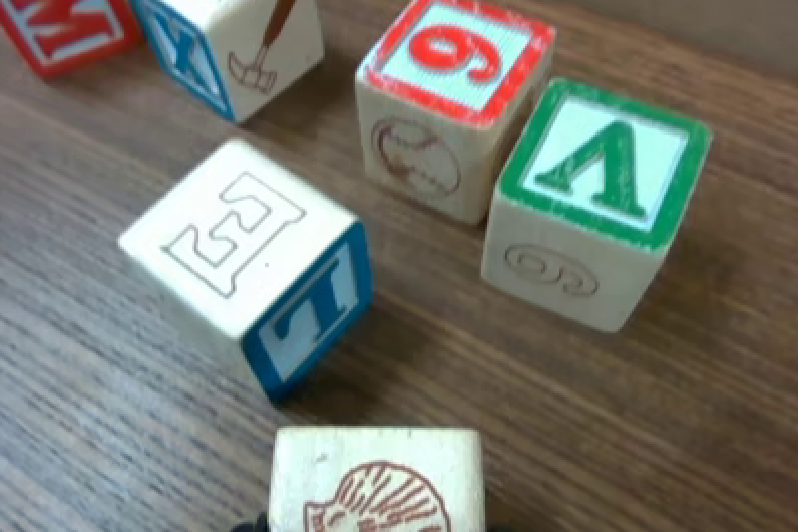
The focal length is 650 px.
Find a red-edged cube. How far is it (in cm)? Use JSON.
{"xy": [450, 79], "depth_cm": 12.5}
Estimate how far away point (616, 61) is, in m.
0.165
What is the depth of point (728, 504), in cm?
11.6
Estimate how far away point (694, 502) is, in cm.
11.6
